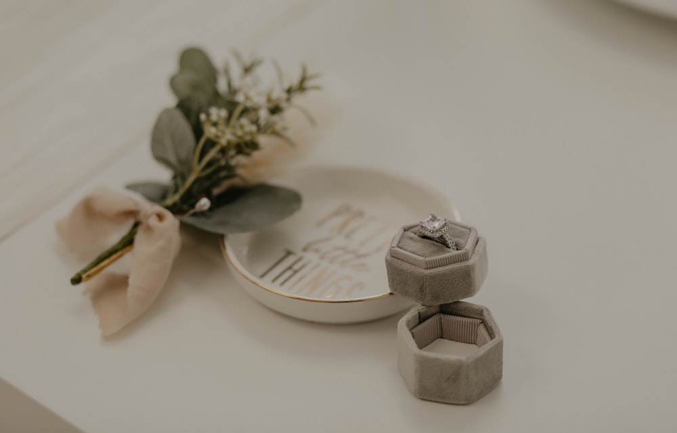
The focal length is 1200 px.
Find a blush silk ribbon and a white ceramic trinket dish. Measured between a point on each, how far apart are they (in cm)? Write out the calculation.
Blush silk ribbon: pixel (145, 253), depth ≈ 58.4 cm
White ceramic trinket dish: pixel (332, 244), depth ≈ 61.6 cm
Gap across the image ≈ 9.1 cm
Depth gap = 61.6 − 58.4 = 3.2 cm
Total distance = √(gap across the image² + depth gap²) = √(9.1² + 3.2²) = 9.6 cm
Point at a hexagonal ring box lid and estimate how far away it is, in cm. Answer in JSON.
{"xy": [450, 366], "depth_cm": 50.6}
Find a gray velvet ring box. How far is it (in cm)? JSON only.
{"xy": [445, 316], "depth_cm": 53.5}
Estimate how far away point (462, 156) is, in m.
0.66
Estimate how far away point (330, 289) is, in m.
0.58
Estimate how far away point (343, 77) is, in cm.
73.5
